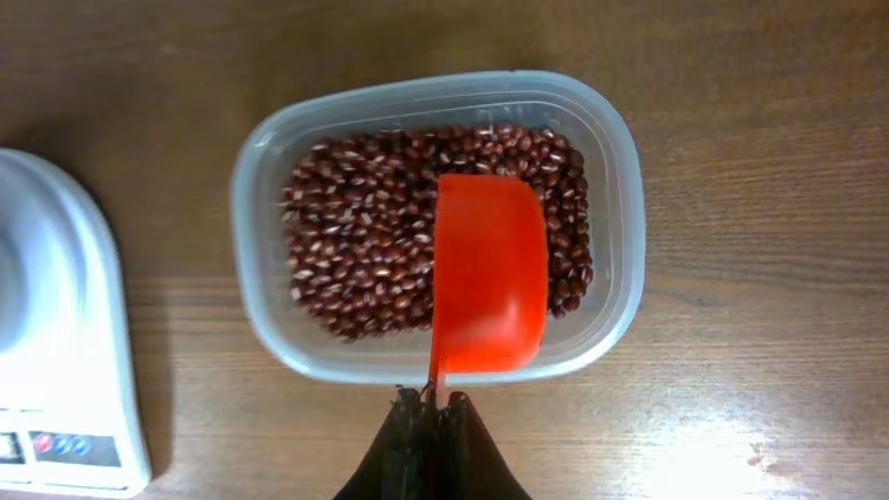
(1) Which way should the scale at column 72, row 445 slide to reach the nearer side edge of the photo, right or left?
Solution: left
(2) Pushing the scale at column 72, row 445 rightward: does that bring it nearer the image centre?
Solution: yes
